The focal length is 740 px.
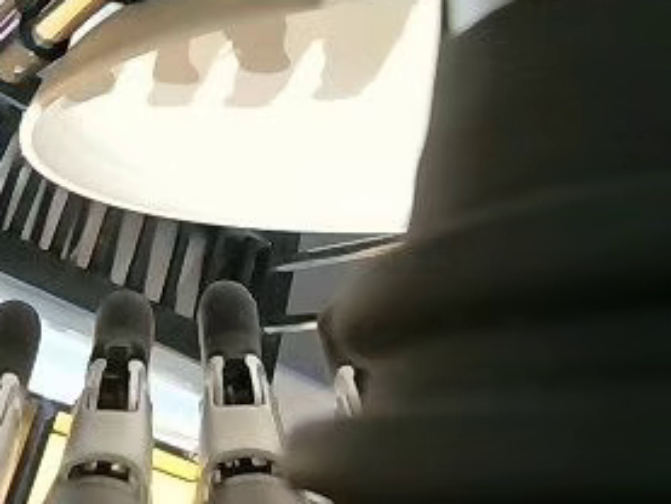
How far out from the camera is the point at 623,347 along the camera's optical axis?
0.05 meters

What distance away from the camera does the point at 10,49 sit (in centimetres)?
15.2

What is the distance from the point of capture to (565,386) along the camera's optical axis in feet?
0.17

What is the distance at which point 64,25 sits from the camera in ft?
0.45

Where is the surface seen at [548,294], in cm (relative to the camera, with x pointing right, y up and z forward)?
(1.3, -0.2, 5.4)

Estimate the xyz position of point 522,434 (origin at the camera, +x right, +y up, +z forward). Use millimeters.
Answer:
(11, -11, 53)

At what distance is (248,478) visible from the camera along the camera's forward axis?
0.10 meters

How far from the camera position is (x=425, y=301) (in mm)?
58

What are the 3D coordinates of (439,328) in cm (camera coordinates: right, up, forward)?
(0.7, -0.5, 5.8)

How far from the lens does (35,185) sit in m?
0.29

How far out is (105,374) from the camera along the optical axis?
115mm

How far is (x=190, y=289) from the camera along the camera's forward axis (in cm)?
34.7
